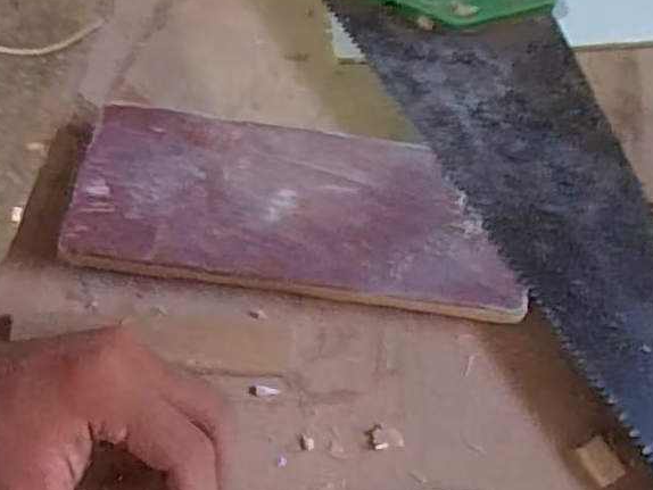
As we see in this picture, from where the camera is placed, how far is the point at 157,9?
0.426 m

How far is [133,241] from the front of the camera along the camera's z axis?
347mm

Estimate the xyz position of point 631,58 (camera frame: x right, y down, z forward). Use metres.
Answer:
(0.168, -0.103, 0.407)

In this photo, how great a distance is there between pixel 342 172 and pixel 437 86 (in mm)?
71

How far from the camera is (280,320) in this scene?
1.160ft

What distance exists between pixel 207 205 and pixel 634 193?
20.8 cm

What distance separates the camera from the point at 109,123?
373mm

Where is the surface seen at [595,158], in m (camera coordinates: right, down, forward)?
(0.134, -0.043, 0.369)

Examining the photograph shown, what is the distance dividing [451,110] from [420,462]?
174mm

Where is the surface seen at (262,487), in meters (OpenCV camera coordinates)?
(-0.029, 0.109, 0.331)

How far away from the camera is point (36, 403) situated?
10.50 inches

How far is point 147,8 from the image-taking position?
0.425m

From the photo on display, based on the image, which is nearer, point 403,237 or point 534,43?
point 403,237

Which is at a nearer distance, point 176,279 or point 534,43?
point 176,279

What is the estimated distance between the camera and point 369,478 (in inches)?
13.15

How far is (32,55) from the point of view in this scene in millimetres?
1274

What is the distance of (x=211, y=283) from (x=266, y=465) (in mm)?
89

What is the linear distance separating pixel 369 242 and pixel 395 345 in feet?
0.166

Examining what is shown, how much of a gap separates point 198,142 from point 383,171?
0.311 ft

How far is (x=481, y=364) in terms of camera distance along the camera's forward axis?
0.350 meters

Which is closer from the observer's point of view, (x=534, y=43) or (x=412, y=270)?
(x=412, y=270)
